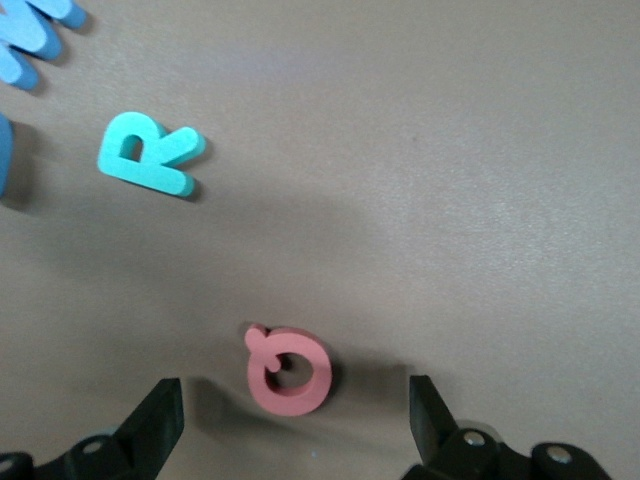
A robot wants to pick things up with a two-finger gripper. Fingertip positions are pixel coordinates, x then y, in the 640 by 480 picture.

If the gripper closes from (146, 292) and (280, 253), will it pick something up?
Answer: No

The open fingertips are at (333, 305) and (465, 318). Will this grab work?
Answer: No

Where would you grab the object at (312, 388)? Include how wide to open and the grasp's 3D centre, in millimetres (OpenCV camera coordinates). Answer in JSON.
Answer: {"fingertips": [[216, 349], [358, 382]], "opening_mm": 57, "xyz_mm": [-13, 49, 151]}

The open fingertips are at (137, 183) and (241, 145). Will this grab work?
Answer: No

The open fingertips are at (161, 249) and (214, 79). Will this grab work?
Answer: Yes

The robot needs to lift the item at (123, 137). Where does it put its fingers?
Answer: [[138, 214], [171, 94]]

